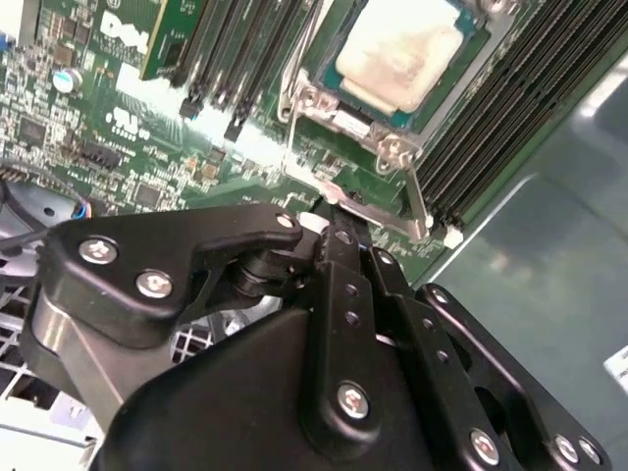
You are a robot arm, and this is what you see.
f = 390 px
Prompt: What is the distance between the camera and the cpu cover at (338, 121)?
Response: 7.1 inches.

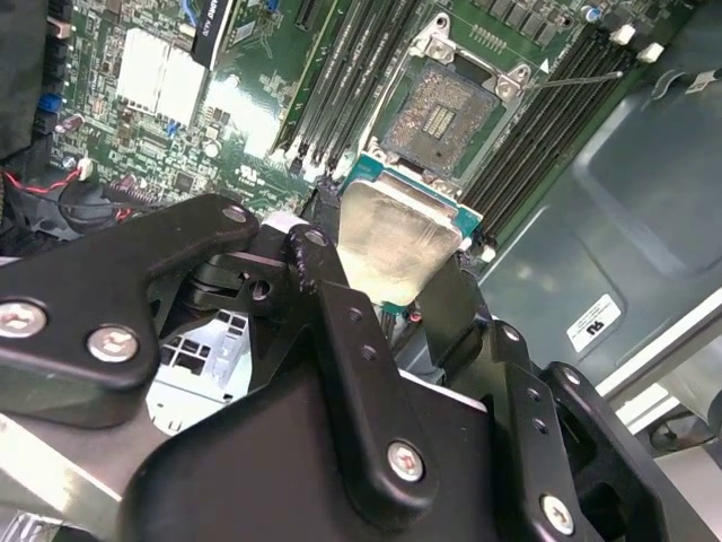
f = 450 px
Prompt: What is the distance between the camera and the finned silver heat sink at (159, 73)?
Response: 10.0 inches.

